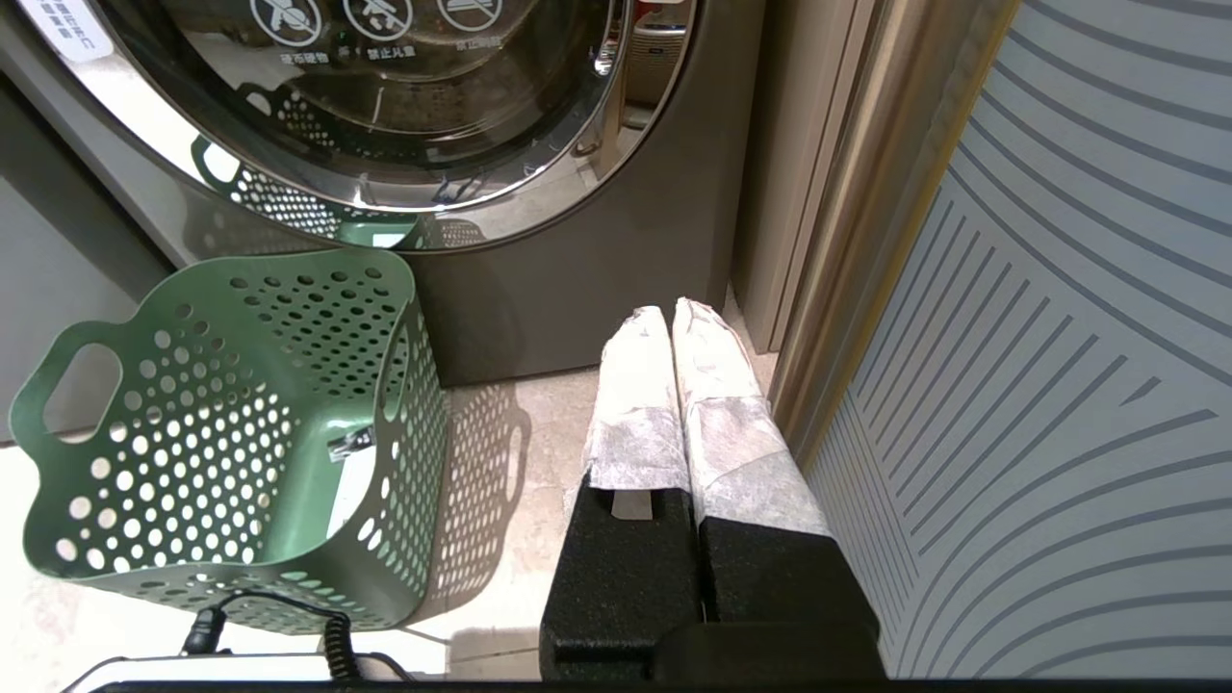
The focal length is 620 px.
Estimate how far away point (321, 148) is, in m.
0.601
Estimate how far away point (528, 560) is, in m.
0.788
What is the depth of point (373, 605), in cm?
66.4
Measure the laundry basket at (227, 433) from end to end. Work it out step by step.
Real span ≈ 36.8 cm
Edges: (208, 604), (247, 258)
Span in pixels = √((247 - 208)² + (604 - 258)²) = 348 px
